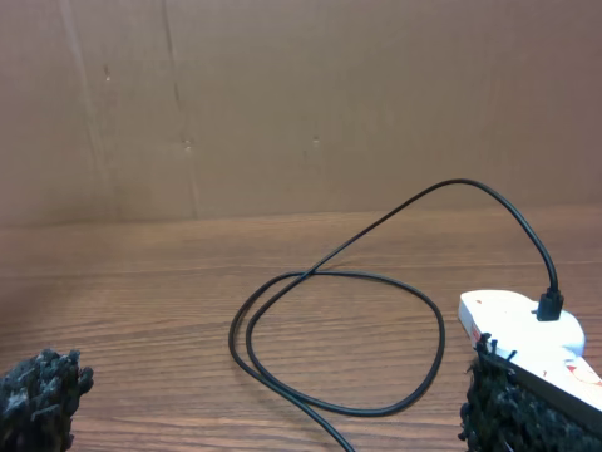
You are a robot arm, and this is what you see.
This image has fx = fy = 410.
Prompt: From the camera's point of view, which is nearer: the spot at pixel 10,325 or the spot at pixel 539,423?
Response: The spot at pixel 539,423 is in front.

Prompt: Report the depth value at the spot at pixel 78,340.
Response: It's about 39.1 cm away.

Prompt: Estimate the camera's range to the spot at pixel 179,273.
Response: Approximately 49.9 cm.

Prompt: How far does the spot at pixel 344,371 lie from the point of view of this shot?
Response: I'd estimate 34.7 cm.

Prompt: Which has the larger depth value, the spot at pixel 320,212 or the spot at pixel 327,389?
Response: I'd go with the spot at pixel 320,212.

Prompt: What's the 3D distance the spot at pixel 539,423 to the spot at pixel 10,325?
Response: Around 49.6 cm, point to point.

